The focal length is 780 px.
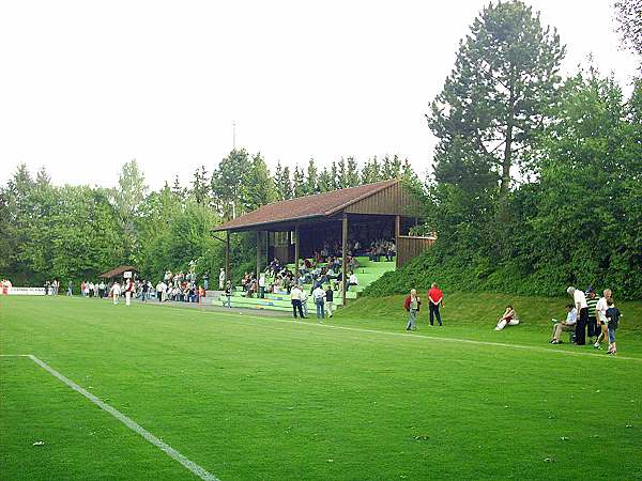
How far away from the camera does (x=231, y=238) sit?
66000mm

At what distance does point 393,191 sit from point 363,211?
2284mm

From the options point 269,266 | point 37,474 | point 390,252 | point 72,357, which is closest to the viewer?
point 37,474

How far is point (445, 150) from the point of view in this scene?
41125mm

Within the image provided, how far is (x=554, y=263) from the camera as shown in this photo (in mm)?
31250

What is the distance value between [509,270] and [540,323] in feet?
21.6

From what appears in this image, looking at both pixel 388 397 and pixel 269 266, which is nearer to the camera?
pixel 388 397

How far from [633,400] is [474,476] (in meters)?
5.13

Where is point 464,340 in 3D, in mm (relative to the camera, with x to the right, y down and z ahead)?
(4012, 2789, 21797)

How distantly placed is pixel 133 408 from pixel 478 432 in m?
4.11

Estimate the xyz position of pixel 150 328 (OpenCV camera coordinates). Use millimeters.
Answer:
(-5310, 2747, 24328)

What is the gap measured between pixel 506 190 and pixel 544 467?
31831 millimetres

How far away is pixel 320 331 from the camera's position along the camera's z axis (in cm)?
2442

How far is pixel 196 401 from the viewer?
10.0 m

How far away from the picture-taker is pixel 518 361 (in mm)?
15656

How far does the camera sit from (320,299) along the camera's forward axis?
3334cm

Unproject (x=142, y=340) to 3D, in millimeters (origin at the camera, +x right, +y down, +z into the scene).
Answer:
(-4454, 2501, 19547)

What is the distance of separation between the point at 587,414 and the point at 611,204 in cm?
1942

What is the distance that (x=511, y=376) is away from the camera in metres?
13.0

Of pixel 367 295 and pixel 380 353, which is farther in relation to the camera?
pixel 367 295

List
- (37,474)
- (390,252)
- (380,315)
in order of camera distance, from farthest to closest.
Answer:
1. (390,252)
2. (380,315)
3. (37,474)

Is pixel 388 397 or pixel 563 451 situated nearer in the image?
pixel 563 451

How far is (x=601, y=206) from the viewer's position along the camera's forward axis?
89.4ft
